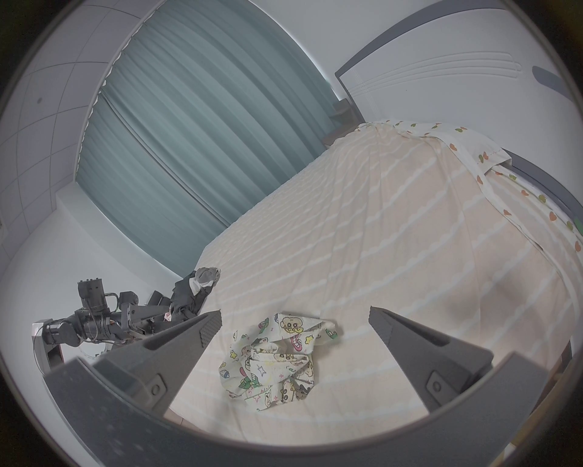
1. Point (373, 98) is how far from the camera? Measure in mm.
675 mm
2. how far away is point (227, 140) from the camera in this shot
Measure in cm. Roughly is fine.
127 cm
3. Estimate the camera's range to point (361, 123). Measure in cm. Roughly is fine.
101 cm
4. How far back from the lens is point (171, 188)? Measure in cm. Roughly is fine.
149 cm
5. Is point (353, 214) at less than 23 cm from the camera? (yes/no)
No
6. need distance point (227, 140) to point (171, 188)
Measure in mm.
875 mm
